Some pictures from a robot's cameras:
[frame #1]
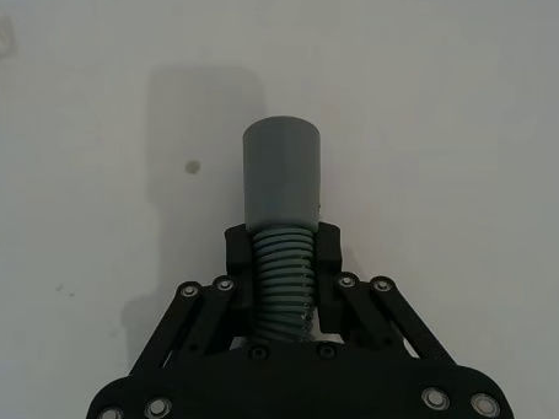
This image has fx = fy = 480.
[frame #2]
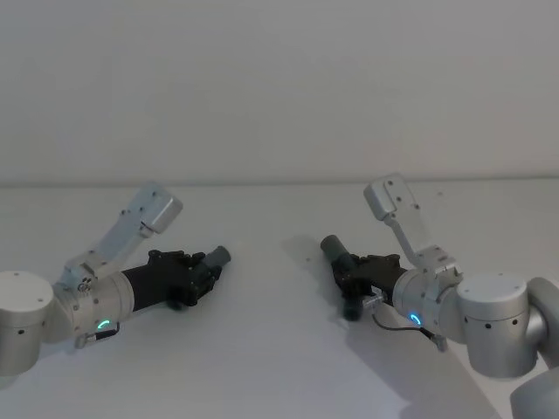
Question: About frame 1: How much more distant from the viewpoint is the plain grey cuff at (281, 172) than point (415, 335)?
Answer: 1.2 in

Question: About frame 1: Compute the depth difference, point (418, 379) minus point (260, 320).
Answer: -1.8 in

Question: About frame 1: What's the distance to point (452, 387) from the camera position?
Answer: 4.2 in

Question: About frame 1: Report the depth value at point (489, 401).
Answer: 4.1 in

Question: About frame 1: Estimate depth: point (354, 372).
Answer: 4.4 in

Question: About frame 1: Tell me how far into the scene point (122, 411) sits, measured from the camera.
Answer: 4.0 in

